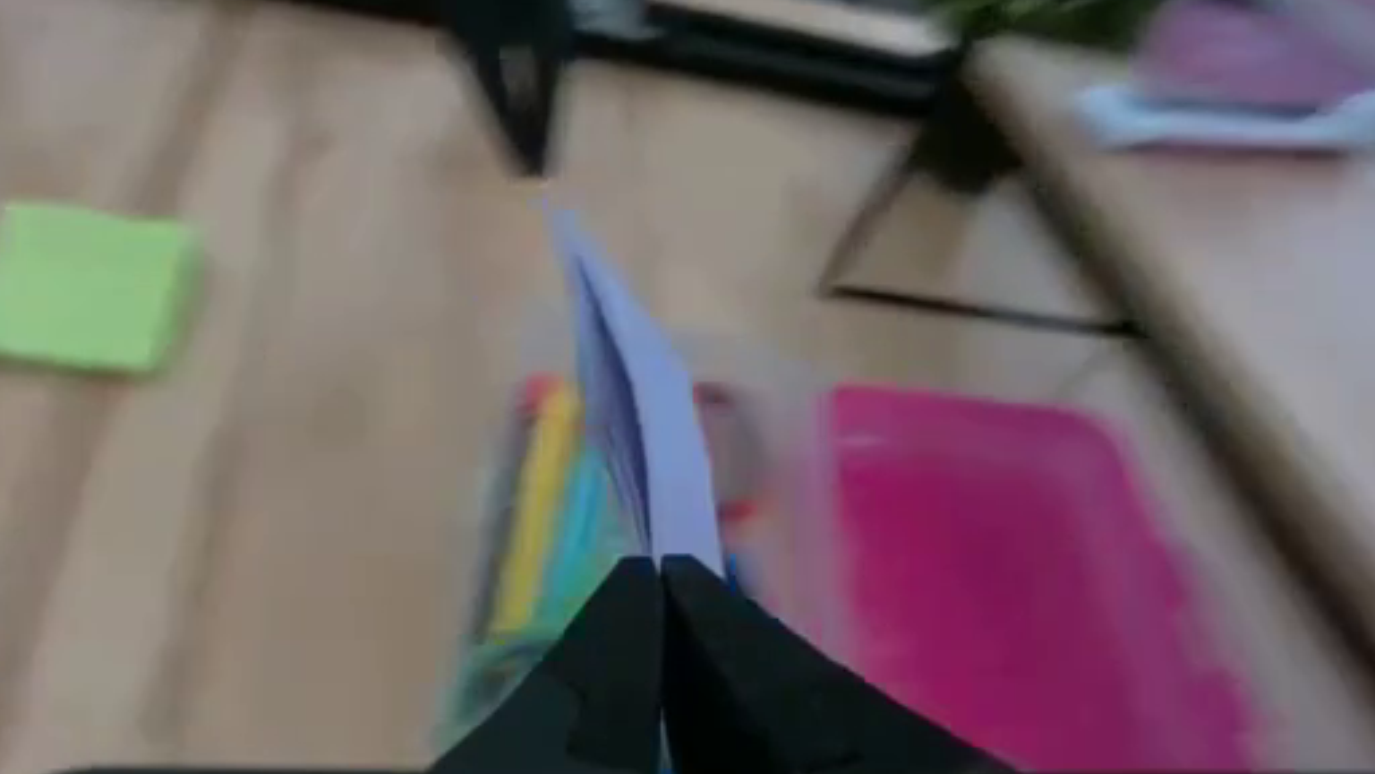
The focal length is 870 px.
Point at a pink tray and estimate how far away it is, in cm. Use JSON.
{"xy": [1027, 632], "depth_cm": 35.2}
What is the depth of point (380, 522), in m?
0.324
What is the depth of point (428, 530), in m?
0.326
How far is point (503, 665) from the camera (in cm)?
28.2
